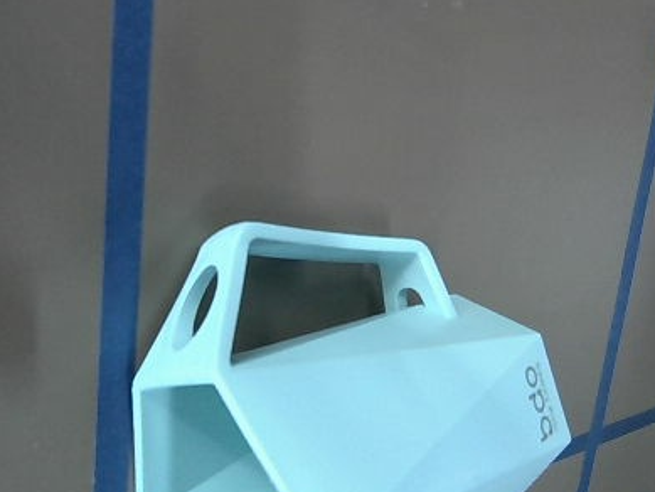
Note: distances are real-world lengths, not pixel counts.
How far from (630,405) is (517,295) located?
12.7 centimetres

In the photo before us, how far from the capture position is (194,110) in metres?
0.20

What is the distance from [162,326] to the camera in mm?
205

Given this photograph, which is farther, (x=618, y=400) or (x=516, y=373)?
(x=618, y=400)

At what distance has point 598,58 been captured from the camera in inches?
11.71

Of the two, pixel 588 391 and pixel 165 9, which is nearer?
pixel 165 9

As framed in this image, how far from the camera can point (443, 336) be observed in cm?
21.2

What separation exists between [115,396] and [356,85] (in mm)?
109

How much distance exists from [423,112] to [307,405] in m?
0.11

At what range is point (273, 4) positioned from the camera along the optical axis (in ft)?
0.67

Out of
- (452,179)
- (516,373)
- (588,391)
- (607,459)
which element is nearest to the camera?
(516,373)

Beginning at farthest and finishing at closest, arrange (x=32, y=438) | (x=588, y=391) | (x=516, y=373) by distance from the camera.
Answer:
(x=588, y=391), (x=516, y=373), (x=32, y=438)

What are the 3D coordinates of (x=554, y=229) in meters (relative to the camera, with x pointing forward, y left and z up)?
(0.309, -0.090, 0.006)

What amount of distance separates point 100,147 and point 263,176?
1.88 inches

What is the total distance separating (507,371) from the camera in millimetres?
212

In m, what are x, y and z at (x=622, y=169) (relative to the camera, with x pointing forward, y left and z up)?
(0.329, -0.124, 0.032)

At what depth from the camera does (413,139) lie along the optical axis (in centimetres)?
24.7

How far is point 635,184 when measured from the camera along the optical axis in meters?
0.34

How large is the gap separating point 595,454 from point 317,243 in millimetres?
232

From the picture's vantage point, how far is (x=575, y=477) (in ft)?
1.21

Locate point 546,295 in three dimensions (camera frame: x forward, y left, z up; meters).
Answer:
(0.317, -0.089, -0.020)

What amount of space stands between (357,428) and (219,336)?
37 mm

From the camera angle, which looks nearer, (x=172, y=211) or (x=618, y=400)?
(x=172, y=211)
